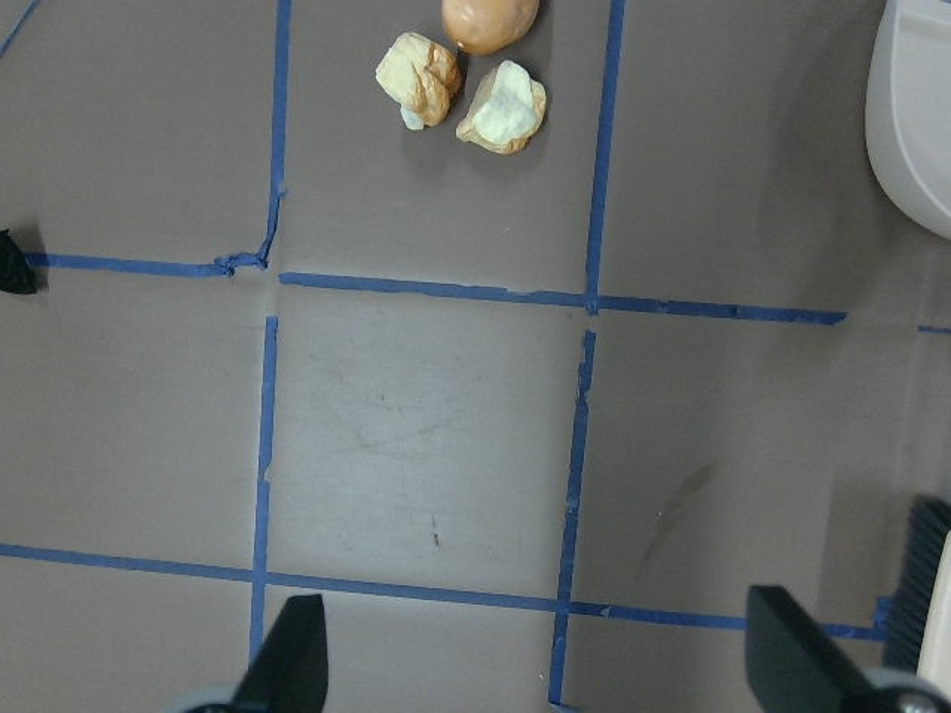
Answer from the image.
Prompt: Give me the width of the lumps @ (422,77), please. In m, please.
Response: Approximately 0.053 metres.

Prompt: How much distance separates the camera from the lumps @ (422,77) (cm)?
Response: Approximately 46.1 centimetres.

